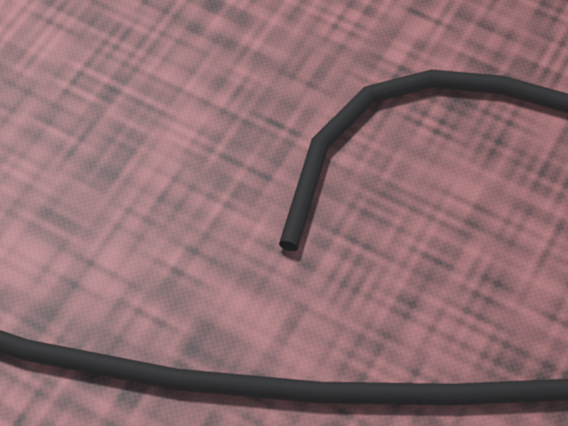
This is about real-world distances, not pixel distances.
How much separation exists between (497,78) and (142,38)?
4.79 inches

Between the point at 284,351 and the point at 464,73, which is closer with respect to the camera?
the point at 284,351

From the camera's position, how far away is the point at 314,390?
0.371 m

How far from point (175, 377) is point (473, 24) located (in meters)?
0.167

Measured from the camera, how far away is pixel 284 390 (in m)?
0.371

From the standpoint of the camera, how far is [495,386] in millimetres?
372

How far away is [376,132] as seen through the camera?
0.423 m

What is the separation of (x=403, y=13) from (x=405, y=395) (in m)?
0.145

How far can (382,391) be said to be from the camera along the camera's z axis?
37.1cm

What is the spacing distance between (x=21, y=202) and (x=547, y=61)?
183 mm

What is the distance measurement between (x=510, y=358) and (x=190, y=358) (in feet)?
0.313

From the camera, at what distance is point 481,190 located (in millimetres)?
412

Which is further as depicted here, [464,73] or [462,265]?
[464,73]

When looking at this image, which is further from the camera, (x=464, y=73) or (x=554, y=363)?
(x=464, y=73)

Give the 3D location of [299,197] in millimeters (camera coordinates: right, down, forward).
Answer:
(5, -5, 403)

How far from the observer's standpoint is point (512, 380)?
380mm

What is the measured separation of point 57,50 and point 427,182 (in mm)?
134

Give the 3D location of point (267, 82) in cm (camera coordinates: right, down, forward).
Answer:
(-0.6, -4.4, 43.3)

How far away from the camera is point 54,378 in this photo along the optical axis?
378mm

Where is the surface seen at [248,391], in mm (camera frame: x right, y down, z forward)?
(-10, 52, 372)

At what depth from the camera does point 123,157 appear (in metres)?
0.417
